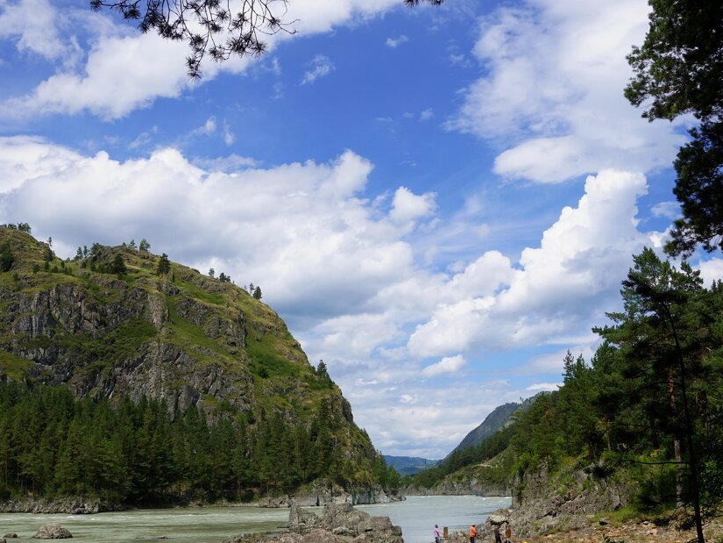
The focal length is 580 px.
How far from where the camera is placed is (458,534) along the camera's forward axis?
5159 centimetres

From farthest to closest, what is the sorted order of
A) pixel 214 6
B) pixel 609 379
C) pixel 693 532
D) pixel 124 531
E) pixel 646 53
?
1. pixel 124 531
2. pixel 609 379
3. pixel 693 532
4. pixel 646 53
5. pixel 214 6

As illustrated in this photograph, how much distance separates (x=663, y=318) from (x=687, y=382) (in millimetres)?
26152

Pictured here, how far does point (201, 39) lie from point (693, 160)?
358 inches

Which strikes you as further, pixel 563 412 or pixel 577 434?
pixel 563 412

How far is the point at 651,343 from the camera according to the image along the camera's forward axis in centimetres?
1036

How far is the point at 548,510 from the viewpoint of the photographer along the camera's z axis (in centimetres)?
5037

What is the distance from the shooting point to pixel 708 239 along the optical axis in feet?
41.1

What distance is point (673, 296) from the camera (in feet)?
31.0

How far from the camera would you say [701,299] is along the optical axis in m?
37.6

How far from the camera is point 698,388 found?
104ft

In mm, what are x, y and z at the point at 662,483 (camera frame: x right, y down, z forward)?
(19130, 13538, 37084)

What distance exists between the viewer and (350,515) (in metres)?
68.1

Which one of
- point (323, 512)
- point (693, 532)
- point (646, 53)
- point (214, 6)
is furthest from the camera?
point (323, 512)

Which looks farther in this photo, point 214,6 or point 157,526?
point 157,526

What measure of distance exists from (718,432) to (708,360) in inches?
1017

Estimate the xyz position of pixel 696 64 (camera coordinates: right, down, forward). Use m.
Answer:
(6.63, -4.08, 11.93)

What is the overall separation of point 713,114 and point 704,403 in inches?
1079

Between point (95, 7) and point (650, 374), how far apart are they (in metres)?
10.7

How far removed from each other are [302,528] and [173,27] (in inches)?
2563

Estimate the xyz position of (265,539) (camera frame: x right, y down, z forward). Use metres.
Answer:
(-8.68, 24.22, 51.45)

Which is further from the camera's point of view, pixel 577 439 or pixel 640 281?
pixel 577 439

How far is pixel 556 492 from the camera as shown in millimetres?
53320
